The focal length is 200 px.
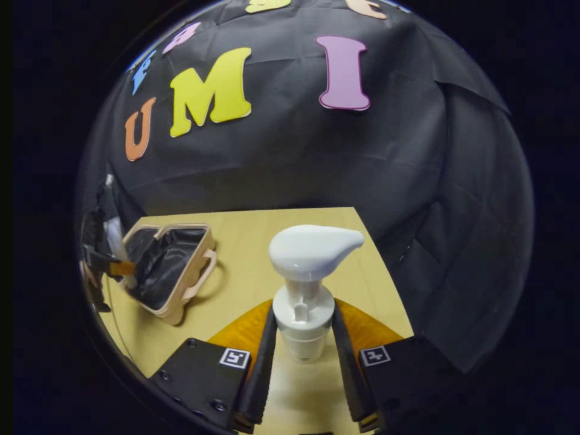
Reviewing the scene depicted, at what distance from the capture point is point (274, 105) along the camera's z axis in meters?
0.542

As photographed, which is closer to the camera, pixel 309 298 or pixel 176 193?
pixel 309 298

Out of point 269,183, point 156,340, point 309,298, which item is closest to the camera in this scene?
point 309,298

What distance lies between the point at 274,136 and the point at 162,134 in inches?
17.01

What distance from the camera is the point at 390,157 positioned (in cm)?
63.1

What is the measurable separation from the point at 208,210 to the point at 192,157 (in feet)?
0.808

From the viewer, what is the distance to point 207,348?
0.064 meters

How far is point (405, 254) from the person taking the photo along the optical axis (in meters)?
0.914

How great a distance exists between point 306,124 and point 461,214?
2.279ft

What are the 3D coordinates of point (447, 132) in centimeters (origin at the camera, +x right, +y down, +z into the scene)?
(62.5, -41.8, 54.4)

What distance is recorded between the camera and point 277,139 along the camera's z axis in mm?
603

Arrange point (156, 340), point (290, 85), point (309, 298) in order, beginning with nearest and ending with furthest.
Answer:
point (309, 298)
point (156, 340)
point (290, 85)

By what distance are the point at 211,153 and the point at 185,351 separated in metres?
0.695

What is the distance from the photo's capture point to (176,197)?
0.708m

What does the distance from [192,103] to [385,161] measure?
724mm

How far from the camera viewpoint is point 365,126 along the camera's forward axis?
0.578m

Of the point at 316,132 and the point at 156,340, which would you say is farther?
the point at 316,132

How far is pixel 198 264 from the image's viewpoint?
456 millimetres

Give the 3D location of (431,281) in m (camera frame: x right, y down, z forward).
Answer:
(0.669, 0.325, 0.721)

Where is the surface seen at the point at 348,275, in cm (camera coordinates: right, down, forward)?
(14.3, 15.8, 44.8)

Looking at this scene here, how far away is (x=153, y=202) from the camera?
70.8 centimetres

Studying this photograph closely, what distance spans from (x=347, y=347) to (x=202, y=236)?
52.9cm

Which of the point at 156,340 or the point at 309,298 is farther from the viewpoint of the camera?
the point at 156,340
